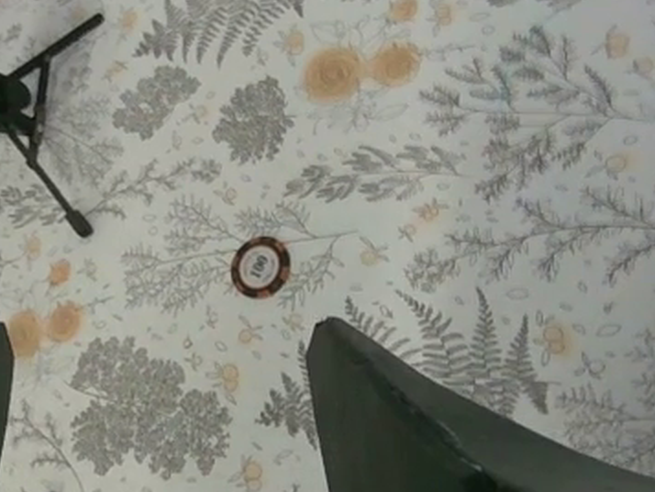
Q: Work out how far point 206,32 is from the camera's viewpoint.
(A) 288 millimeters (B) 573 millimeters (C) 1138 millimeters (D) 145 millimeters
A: (B)
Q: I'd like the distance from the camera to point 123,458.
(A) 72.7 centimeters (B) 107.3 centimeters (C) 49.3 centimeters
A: (C)
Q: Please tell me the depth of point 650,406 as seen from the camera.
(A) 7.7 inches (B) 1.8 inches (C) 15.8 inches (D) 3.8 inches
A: (C)
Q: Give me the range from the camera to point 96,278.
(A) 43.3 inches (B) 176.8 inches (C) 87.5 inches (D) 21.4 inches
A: (D)
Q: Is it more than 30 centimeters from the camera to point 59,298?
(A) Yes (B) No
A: (A)
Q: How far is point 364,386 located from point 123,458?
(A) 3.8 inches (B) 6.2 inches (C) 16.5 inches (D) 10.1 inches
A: (C)
